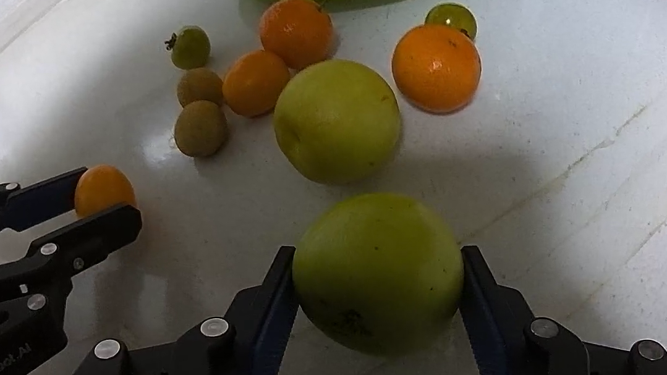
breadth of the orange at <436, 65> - 4.1 cm
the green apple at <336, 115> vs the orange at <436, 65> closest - The green apple
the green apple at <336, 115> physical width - 5.0 cm
